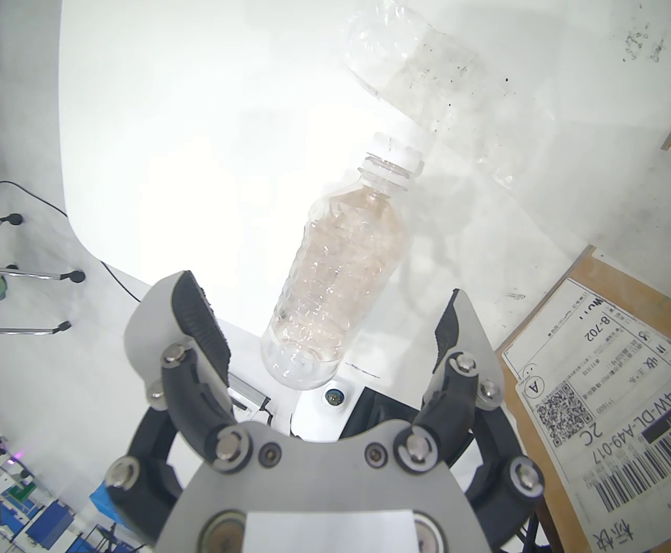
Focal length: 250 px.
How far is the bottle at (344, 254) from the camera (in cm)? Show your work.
Physical size ≈ 17.4 cm
Endpoints: (279, 381), (401, 144)
Size in pixels = √((401 - 279)² + (381 - 144)²) = 267 px
Depth = focal length · physical size / size in pixels = 250 · 17.4 / 267 = 16.3 cm
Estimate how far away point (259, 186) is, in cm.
19.6
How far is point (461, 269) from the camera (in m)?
0.19
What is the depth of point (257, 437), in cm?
6.1
